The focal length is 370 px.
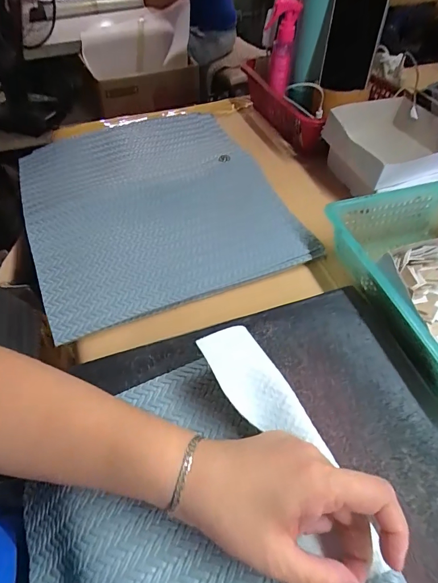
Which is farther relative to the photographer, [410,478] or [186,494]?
[410,478]

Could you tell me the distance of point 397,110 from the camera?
0.530m

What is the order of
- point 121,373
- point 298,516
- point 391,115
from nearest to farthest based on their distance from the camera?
point 298,516 → point 121,373 → point 391,115

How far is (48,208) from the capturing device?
47.7cm

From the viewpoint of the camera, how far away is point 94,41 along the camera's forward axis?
3.915ft

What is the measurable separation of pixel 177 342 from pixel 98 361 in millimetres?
73

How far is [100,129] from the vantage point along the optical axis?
1.949 feet

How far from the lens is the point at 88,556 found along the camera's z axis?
0.243 meters

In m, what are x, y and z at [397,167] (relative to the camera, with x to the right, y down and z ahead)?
(0.214, -0.148, 0.444)

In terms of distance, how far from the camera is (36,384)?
10.37 inches

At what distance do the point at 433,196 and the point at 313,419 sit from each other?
0.310 m

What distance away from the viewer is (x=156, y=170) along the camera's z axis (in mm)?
520

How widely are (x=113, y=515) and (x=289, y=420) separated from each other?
0.141 meters

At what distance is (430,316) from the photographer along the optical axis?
33.9cm

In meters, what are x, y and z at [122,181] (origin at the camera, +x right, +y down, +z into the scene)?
(-0.135, -0.153, 0.516)

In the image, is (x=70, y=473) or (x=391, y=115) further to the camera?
(x=391, y=115)

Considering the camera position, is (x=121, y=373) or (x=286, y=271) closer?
(x=121, y=373)

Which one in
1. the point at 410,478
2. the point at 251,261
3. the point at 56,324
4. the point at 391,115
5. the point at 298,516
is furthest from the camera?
the point at 391,115

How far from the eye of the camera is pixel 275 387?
29.2cm

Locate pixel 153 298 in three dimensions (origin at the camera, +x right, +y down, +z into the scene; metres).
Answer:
(-0.069, 0.007, 0.392)

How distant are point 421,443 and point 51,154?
0.632 metres

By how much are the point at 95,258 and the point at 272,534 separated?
0.328 meters

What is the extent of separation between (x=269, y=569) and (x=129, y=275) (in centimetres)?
29.6
